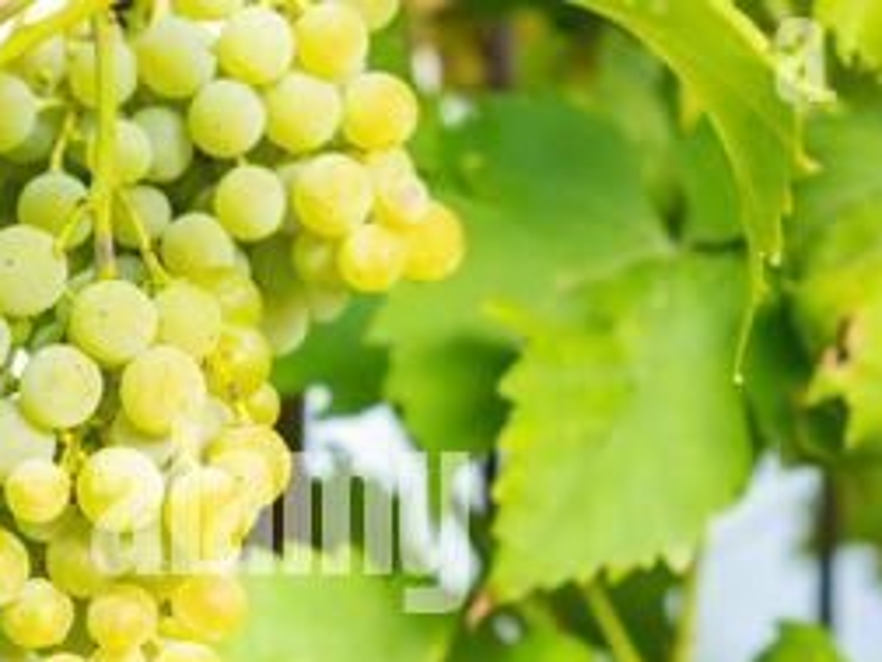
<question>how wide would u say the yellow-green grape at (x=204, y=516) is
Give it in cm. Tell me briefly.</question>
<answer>1.4 centimeters, roughly.</answer>
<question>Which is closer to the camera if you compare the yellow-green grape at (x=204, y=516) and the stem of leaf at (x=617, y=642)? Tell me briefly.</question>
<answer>The yellow-green grape, it seems.</answer>
